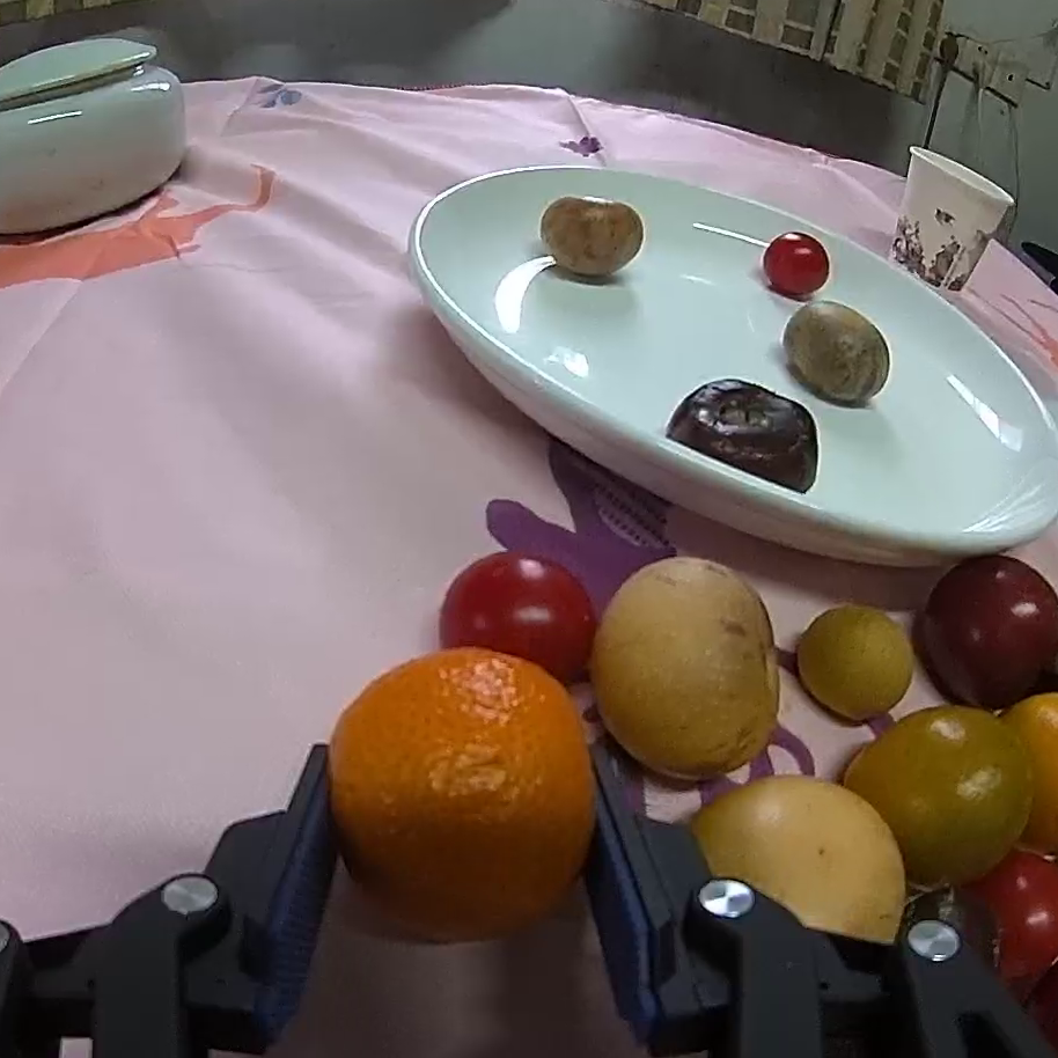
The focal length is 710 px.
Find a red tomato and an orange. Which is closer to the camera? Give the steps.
Red tomato: at (522, 605), depth ≈ 13.2 cm
Orange: at (457, 763), depth ≈ 9.0 cm
Depths: 9.0 < 13.2
Answer: orange
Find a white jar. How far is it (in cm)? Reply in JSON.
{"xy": [65, 136], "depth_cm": 25.0}
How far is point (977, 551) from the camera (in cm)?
14.1
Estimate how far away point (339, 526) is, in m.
0.169
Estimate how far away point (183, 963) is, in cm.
6.7
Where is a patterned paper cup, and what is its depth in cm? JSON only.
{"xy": [953, 208], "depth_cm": 29.2}
